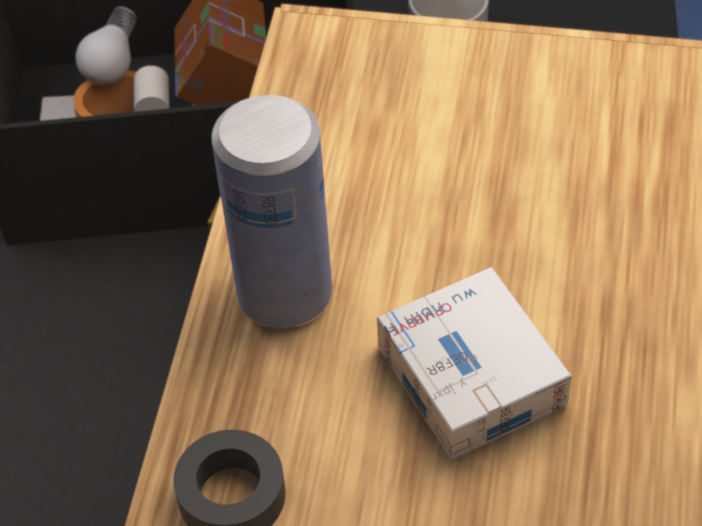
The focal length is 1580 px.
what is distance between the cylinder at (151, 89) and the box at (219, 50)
0.08 meters

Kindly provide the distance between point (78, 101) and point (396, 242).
0.78 meters

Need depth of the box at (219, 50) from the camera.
1.52 meters

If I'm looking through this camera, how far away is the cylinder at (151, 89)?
1.55 meters

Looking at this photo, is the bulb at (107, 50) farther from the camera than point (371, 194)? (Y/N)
Y

